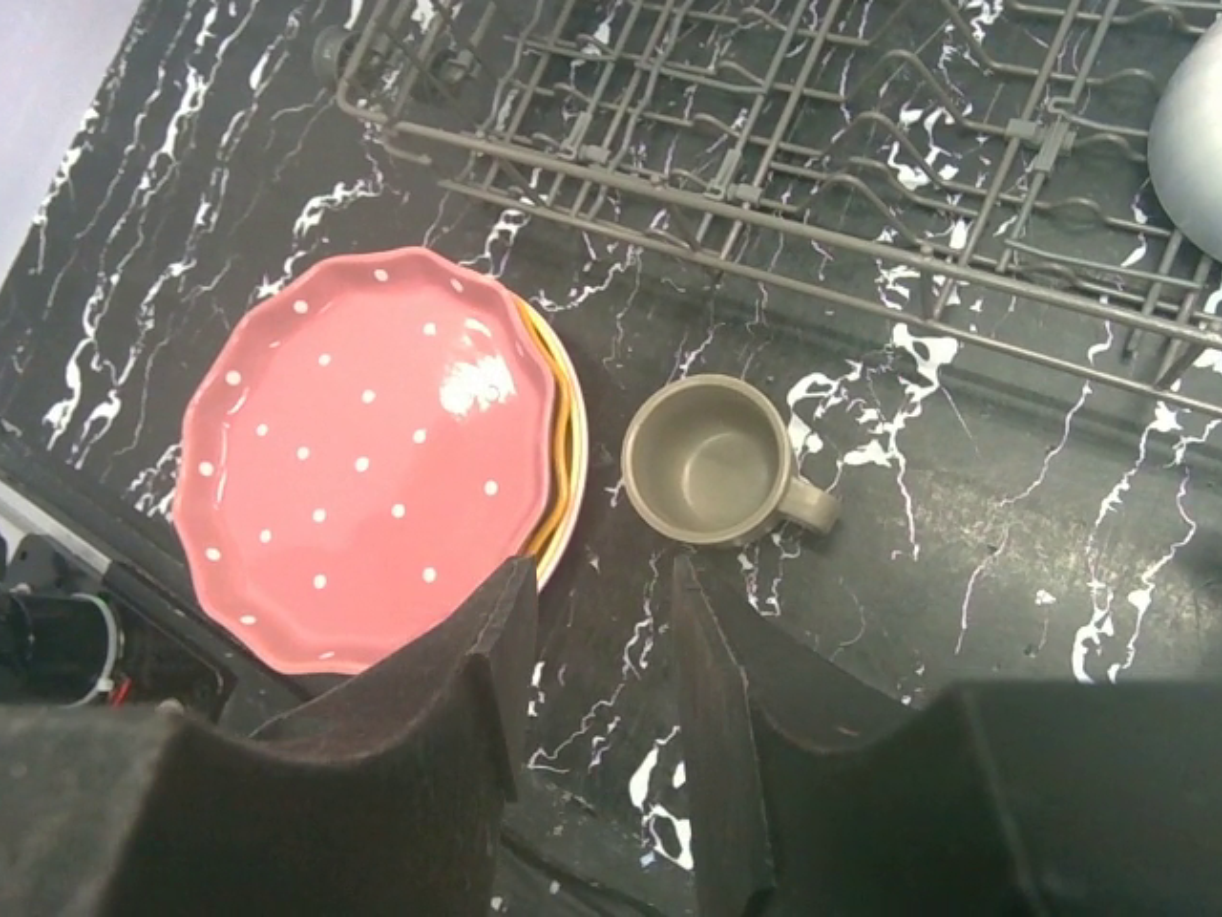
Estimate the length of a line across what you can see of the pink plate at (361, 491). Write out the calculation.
Actual size ~ 19.0 cm
Edges: (192, 571), (530, 338)
Size in the image = sqrt((530 - 192)**2 + (571 - 338)**2) = 411 px
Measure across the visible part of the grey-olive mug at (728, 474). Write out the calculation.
Actual size ~ 6.7 cm
Edges: (715, 375), (738, 543)
Size in the image = sqrt((738 - 715)**2 + (543 - 375)**2) = 170 px
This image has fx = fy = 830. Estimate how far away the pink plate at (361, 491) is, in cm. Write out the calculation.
Depth = focal length * actual size / size in the image = 830 * 19.0 / 411 = 38.4 cm
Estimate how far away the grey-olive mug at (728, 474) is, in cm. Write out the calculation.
Depth = focal length * actual size / size in the image = 830 * 6.7 / 170 = 32.7 cm
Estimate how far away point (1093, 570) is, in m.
0.312
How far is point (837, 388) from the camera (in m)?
0.361
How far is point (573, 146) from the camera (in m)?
0.430
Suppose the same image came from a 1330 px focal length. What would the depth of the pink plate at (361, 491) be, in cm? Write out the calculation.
Depth = focal length * actual size / size in the image = 1330 * 19.0 / 411 = 61.5 cm
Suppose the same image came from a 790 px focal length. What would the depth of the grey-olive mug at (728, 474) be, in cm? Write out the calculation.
Depth = focal length * actual size / size in the image = 790 * 6.7 / 170 = 31.1 cm
